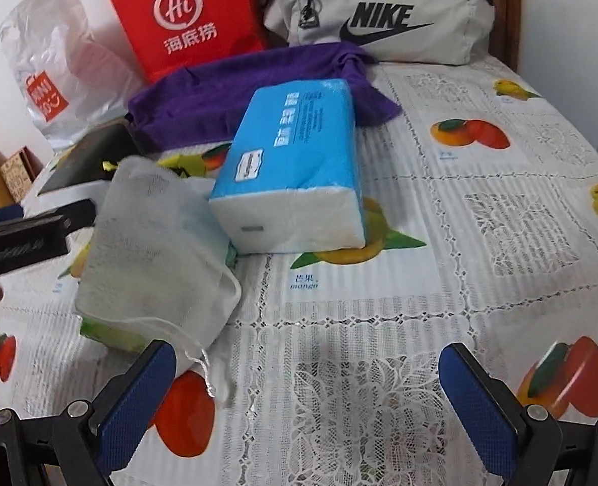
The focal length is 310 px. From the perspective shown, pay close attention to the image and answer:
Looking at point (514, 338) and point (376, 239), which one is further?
point (376, 239)

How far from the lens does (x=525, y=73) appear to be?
0.458 meters

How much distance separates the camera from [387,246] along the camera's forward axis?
0.650 ft

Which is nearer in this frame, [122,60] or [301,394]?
[301,394]

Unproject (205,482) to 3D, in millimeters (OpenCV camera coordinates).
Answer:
(-51, 127, 124)

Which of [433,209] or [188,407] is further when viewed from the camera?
[433,209]

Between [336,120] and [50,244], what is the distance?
197 millimetres

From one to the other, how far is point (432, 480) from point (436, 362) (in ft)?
0.209

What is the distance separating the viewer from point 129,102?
1.323 ft

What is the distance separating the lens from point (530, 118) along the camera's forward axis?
0.885 feet

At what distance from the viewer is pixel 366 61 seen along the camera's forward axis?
0.394 metres

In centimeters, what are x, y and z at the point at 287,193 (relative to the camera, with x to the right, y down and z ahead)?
(-0.6, -2.7, 17.0)

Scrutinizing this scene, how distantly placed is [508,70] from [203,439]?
602mm

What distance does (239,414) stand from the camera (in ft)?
0.485

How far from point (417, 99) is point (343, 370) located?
308 mm

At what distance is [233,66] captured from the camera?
44.5cm

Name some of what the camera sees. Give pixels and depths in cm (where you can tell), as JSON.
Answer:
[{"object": "towel", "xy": [240, 88], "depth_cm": 41.2}, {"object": "green packet", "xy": [109, 334], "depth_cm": 16.5}, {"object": "white mesh bag", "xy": [155, 254]}, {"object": "tissue pack", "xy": [295, 168], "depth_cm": 17.5}]

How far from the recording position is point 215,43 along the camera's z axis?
1.426ft
